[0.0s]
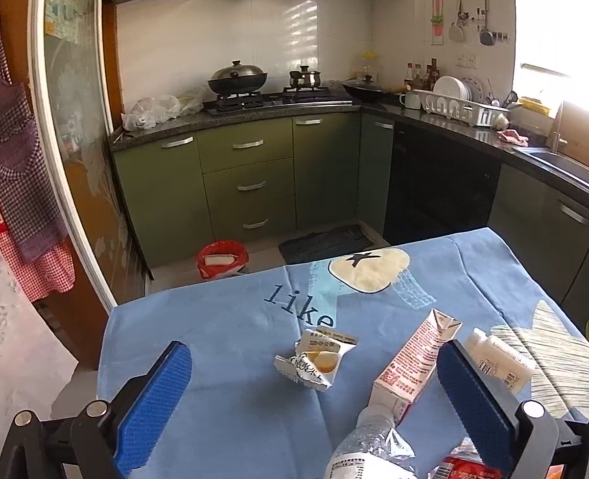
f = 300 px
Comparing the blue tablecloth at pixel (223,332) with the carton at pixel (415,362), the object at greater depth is the blue tablecloth.
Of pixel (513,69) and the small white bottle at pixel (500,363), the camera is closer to the small white bottle at pixel (500,363).
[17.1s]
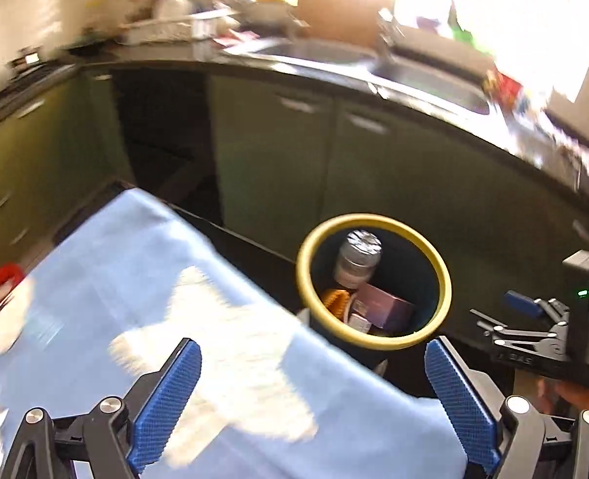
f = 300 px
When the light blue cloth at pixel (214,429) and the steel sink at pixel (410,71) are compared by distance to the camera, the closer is the light blue cloth.
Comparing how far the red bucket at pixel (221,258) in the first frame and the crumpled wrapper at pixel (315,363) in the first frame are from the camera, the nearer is the crumpled wrapper.
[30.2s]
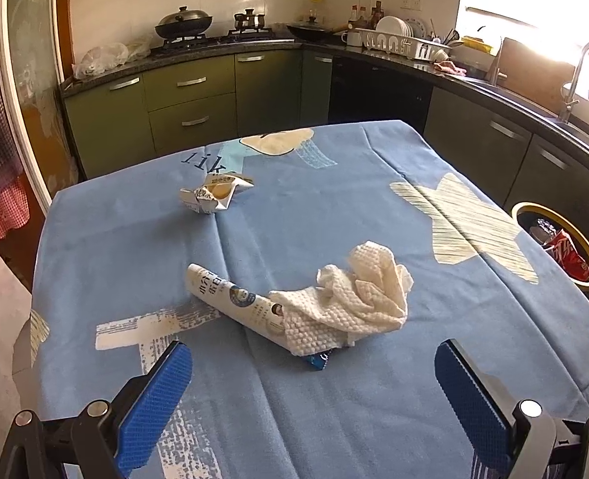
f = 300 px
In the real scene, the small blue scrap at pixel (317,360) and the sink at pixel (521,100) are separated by 1336 millimetres, point to point.
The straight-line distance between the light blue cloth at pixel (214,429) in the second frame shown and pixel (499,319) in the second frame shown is 946 millimetres.
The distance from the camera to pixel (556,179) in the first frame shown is 625 millimetres.
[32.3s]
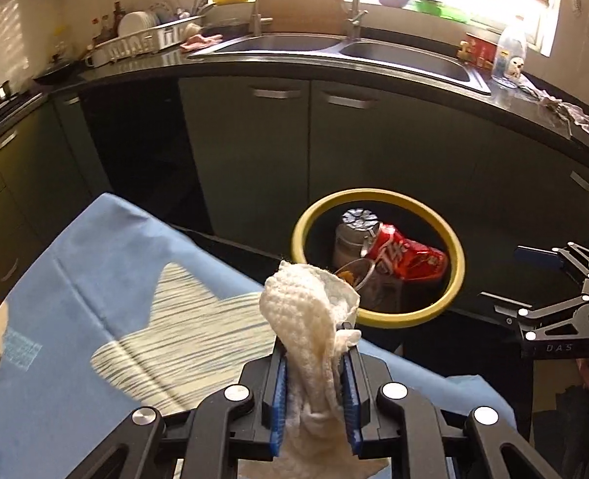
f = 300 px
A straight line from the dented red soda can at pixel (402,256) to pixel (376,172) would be 397 millimetres long.
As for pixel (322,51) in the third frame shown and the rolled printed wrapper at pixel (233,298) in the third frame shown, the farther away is pixel (322,51) in the third frame shown.
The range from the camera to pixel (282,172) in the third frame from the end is 889 millimetres.
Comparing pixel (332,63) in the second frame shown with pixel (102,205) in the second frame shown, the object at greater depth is pixel (102,205) in the second frame shown.
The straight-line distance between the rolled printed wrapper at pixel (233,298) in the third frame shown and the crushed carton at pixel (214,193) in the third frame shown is 149 millimetres.
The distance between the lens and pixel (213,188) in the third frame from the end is 1116 millimetres.
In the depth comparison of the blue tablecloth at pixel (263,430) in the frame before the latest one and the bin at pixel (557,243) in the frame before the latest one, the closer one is the blue tablecloth.
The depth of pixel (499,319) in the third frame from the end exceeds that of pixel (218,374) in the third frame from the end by 530 millimetres.
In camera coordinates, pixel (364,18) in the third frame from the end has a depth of 869 millimetres.
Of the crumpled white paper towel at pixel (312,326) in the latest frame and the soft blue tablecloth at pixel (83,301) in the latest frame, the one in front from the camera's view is the crumpled white paper towel.
